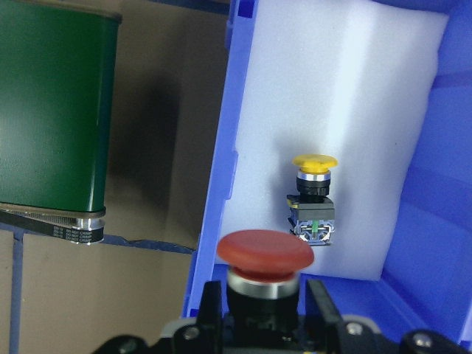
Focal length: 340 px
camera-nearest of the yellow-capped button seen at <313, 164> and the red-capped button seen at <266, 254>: the red-capped button
